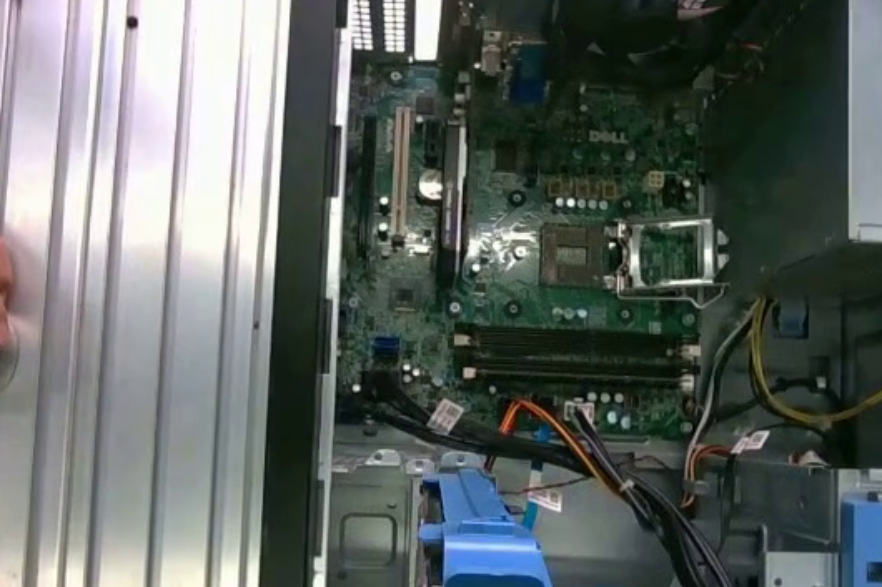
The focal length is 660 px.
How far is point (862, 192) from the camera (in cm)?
30.3
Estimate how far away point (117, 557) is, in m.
0.44
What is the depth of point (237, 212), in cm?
45.4
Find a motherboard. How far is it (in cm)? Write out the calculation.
Position in the image: (523, 231)
Edge pixels: (503, 410), (544, 57)
Apparent size = sqrt((544 - 503)**2 + (410 - 57)**2) = 355 px
Actual size ~ 22.5 cm
Distance from the camera = focal length * actual size / apparent size = 660 * 22.5 / 355 = 41.8 cm
